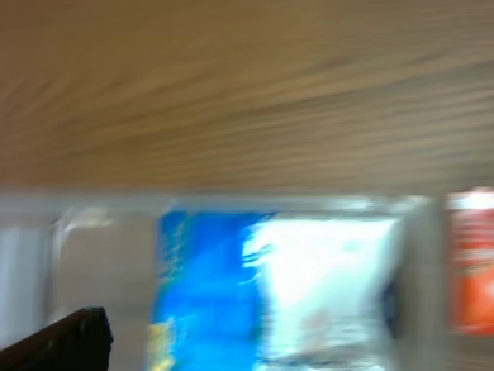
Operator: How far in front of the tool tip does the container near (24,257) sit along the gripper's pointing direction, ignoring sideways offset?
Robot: The container near (24,257) is 8.0 inches ahead.
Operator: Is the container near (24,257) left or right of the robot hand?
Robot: The answer is left.
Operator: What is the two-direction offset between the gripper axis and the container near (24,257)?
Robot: Move 8.9 inches to the left and 4.9 inches down.
